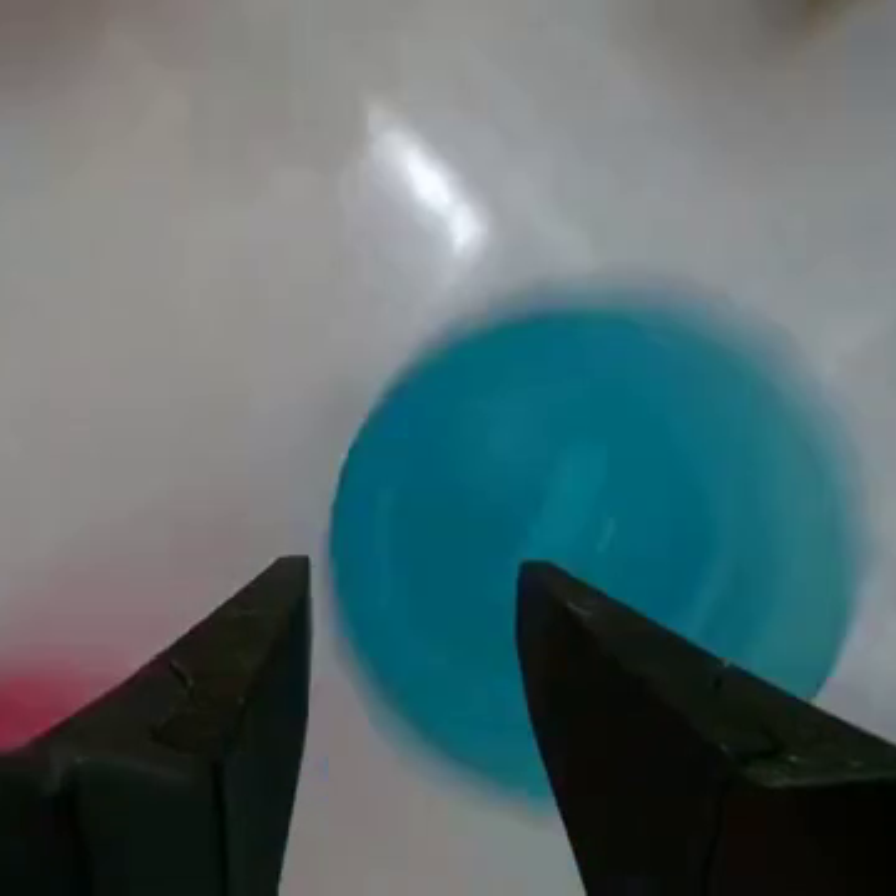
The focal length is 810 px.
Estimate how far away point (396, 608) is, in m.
0.255
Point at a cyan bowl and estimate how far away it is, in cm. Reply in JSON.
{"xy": [603, 521], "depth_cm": 24.5}
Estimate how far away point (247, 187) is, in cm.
25.1
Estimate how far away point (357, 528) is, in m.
0.255
